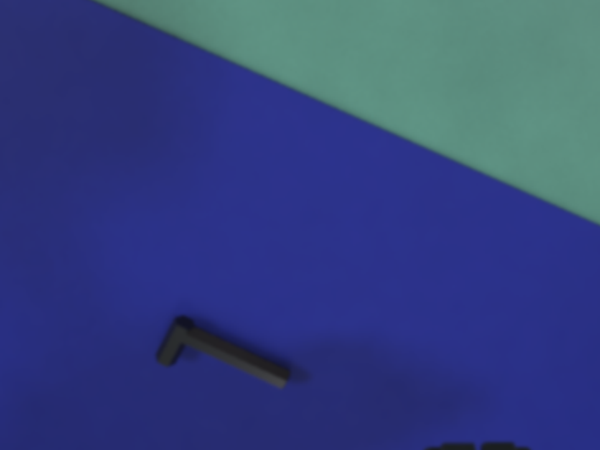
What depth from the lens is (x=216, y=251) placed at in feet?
0.590

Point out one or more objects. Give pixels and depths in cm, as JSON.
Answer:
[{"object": "hex key", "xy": [218, 350], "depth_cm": 18.7}]

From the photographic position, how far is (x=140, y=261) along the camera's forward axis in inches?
7.26

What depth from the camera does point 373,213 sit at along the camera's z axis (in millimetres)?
169

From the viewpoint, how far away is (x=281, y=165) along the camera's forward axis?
0.167 m

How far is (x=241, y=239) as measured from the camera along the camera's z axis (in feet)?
0.582

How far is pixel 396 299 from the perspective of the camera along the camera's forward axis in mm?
179
